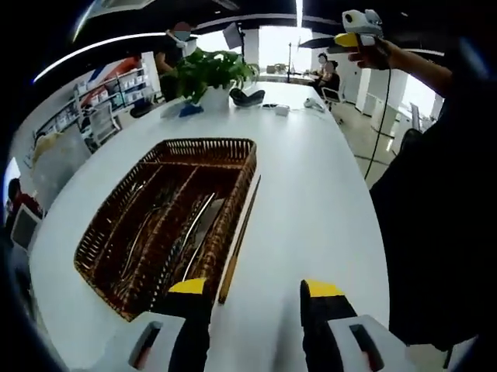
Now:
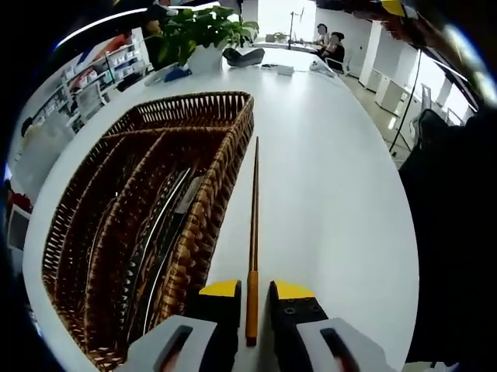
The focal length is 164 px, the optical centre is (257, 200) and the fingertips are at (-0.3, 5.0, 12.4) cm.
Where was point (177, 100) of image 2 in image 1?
[200, 141]
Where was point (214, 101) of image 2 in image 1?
[228, 144]
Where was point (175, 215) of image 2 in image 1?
[204, 222]
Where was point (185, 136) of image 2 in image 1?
[211, 170]
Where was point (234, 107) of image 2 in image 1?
[242, 149]
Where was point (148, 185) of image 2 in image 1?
[184, 201]
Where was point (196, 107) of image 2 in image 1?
[214, 147]
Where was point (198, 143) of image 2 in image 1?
[218, 175]
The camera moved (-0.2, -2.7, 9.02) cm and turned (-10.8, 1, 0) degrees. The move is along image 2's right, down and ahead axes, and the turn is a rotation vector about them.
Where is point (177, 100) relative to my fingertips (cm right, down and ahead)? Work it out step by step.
Match in image 1: (200, 141)
Lens distortion: too large to triangulate
Depth ≈ 21.0 cm
Right of the camera ≈ -13.3 cm
Down from the camera ≈ -16.6 cm
Offset = (right, down, depth) − fingertips = (-13.3, -16.6, 21.0) − (-0.3, 5.0, 12.4) = (-13.0, -21.6, 8.6) cm
Would the fingertips close on that exact spot? no
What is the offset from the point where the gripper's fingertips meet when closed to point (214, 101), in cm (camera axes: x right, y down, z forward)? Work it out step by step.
Match in image 1: (228, 144)
Lens distortion: too large to triangulate
Depth ≈ 20.8 cm
Right of the camera ≈ -6.5 cm
Down from the camera ≈ -15.0 cm
Offset = (right, down, depth) − fingertips = (-6.5, -15.0, 20.8) − (-0.3, 5.0, 12.4) = (-6.2, -20.0, 8.4) cm
Would the fingertips close on that exact spot? no
